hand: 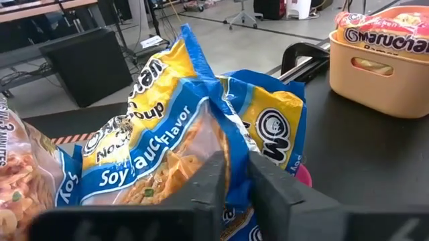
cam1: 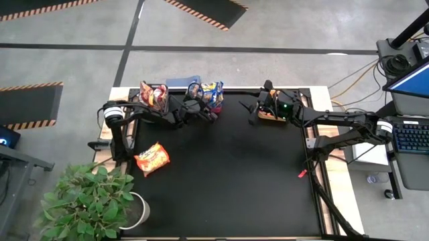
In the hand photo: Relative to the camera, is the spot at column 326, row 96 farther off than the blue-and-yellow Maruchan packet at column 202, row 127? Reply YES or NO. YES
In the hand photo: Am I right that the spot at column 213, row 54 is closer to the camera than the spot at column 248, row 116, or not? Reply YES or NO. NO
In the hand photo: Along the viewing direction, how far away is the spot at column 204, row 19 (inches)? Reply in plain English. It's roughly 154.4 inches from the lens.
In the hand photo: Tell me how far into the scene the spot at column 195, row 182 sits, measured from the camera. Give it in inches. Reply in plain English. I'd estimate 2.8 inches.
